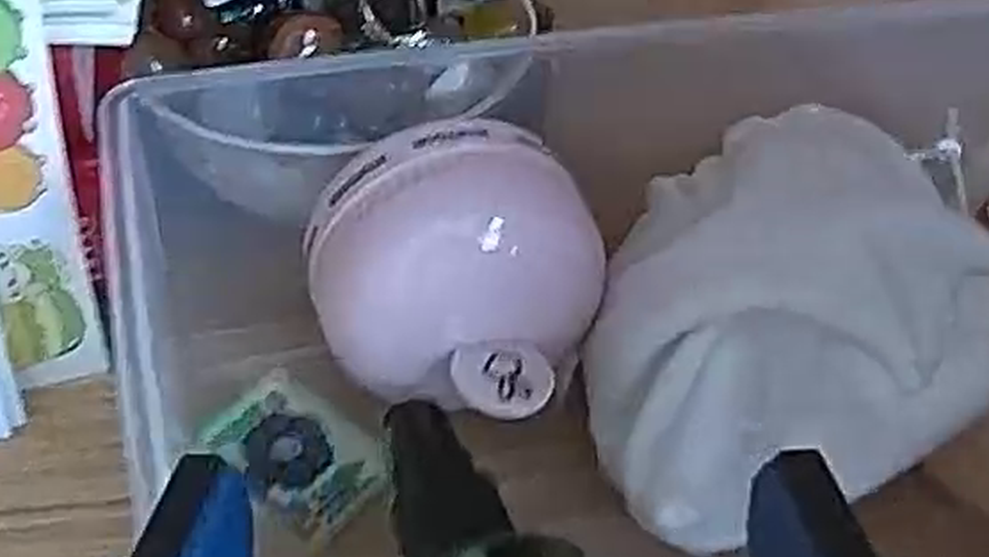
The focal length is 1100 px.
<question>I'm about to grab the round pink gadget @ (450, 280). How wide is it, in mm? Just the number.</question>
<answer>63</answer>
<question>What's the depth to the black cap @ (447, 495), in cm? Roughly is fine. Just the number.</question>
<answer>20</answer>
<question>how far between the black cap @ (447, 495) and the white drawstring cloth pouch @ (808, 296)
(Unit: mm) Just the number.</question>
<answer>76</answer>
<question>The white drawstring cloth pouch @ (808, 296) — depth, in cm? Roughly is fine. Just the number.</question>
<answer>19</answer>
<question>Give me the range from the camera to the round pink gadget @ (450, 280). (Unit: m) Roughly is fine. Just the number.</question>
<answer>0.21</answer>
